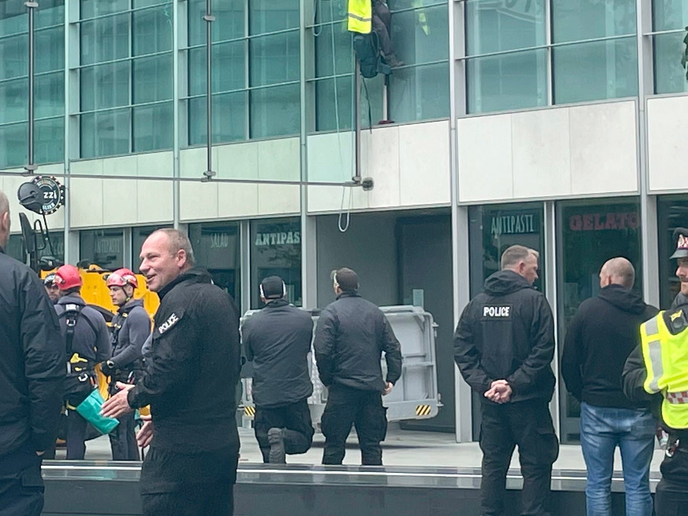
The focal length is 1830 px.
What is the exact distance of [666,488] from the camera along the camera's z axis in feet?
25.8

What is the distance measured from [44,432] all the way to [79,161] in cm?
1646

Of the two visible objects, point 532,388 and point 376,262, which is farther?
point 376,262

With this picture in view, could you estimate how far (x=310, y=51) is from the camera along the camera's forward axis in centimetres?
2384

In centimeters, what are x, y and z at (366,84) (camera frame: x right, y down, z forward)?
(29, -222, 2345)

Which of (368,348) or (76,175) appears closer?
(368,348)

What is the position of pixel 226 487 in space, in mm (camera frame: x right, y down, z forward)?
(-529, 1032, 8248)

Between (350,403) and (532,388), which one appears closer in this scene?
(532,388)

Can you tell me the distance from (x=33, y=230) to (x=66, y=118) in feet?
21.7

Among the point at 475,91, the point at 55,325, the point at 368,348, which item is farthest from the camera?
the point at 475,91

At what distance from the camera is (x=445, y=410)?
22830 mm

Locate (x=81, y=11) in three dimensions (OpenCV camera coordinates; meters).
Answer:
(-3.37, -3.17, 23.26)

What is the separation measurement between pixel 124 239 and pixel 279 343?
864cm

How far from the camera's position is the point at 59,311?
15.4 metres

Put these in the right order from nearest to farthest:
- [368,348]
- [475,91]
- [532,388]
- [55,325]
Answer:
[55,325] < [532,388] < [368,348] < [475,91]

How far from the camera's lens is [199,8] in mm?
23606

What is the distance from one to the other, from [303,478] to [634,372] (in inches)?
197

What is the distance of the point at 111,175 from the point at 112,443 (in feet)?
24.1

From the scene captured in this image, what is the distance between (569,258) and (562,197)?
2.32ft

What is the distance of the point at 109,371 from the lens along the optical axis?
10.1 m

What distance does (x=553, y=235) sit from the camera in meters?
21.2

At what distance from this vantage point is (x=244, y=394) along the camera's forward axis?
23.4 m

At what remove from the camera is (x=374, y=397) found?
1607cm
